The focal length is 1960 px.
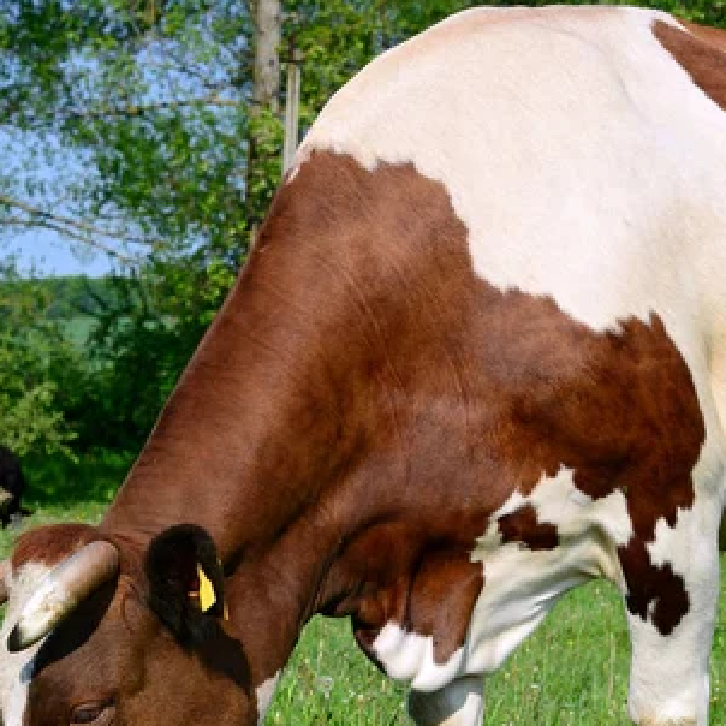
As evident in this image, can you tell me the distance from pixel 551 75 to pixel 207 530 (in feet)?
5.26

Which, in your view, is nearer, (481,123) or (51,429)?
(481,123)

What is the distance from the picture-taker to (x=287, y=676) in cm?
823

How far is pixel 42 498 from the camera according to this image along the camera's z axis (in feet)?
124

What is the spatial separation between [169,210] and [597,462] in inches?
1016

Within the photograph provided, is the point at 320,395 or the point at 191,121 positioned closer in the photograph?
the point at 320,395

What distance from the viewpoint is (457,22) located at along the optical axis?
18.5 ft

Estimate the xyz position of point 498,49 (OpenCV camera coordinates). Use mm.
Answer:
(373, -856, 5421)

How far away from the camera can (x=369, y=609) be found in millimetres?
5202

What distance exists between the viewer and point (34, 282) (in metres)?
38.1

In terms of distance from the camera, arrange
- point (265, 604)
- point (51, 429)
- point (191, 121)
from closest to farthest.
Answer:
1. point (265, 604)
2. point (191, 121)
3. point (51, 429)

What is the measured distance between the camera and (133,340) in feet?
124

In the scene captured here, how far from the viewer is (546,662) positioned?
9.28m

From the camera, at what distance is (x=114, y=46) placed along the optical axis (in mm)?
29825

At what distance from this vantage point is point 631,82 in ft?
17.9

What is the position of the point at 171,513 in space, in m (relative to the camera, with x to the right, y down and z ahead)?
(-0.46, 0.36, 4.77)

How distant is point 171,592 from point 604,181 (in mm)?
1576

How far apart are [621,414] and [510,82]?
3.22 ft

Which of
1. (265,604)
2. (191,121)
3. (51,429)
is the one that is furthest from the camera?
(51,429)

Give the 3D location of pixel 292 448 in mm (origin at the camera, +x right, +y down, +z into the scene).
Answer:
(-175, 211, 4862)

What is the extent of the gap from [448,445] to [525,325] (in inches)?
14.3

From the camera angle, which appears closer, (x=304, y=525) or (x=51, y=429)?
(x=304, y=525)

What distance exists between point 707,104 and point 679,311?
28.7 inches
